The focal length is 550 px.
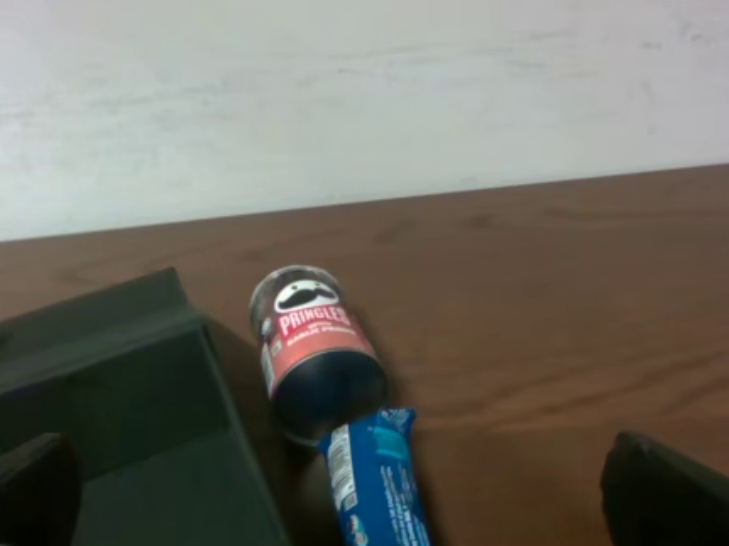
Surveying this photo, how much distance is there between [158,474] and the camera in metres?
0.31

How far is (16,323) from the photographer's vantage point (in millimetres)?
468

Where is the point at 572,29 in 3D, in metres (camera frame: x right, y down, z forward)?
(0.194, -0.228, 0.523)

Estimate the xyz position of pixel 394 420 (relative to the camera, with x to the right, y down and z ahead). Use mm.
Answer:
(15, 75, 279)

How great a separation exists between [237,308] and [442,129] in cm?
27.8

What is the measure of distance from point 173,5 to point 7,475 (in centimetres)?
53.0

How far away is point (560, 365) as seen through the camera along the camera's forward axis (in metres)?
0.36

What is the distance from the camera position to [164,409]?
313 millimetres

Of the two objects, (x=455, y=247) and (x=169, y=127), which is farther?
(x=169, y=127)

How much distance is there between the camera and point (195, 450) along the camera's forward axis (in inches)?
12.86

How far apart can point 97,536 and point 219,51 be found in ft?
1.41

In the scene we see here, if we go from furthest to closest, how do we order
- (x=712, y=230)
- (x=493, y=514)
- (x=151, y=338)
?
(x=712, y=230) > (x=151, y=338) > (x=493, y=514)

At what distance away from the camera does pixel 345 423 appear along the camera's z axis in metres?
0.30

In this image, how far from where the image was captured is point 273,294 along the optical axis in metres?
0.35

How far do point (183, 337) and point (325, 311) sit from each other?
82 millimetres

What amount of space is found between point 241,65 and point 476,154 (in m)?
0.26

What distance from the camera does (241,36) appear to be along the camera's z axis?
0.52 meters

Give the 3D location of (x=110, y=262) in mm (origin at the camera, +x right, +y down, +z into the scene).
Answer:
(-267, -11, 562)

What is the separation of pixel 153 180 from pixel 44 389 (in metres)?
0.37

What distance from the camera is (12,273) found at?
1.858ft

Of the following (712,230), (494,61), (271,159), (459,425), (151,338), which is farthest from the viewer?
(271,159)

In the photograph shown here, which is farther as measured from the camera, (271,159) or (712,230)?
(271,159)

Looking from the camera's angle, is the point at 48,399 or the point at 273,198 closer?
the point at 48,399
